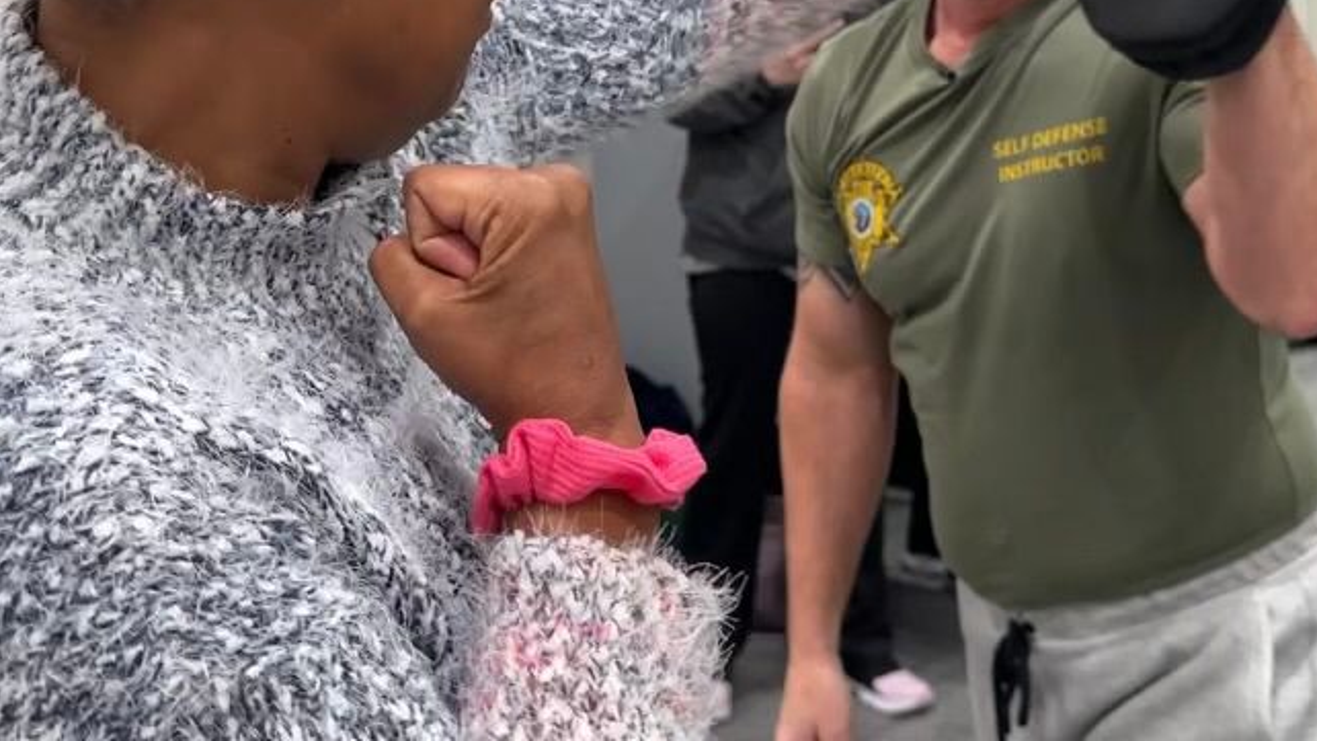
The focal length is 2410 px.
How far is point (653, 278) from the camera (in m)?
4.29
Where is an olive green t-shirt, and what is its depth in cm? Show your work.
Pixel: (1051, 304)
Edges: (891, 5), (1196, 575)
Apparent size = √((1196 - 891)² + (575 - 5)²) = 646 px
Real size ≈ 51.0 cm
Depth = focal length · real size / apparent size = 2410 · 51.0 / 646 = 190.3 cm
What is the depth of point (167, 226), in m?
1.20
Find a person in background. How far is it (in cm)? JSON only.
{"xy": [760, 331], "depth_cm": 385.5}
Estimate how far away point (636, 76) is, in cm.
160.4
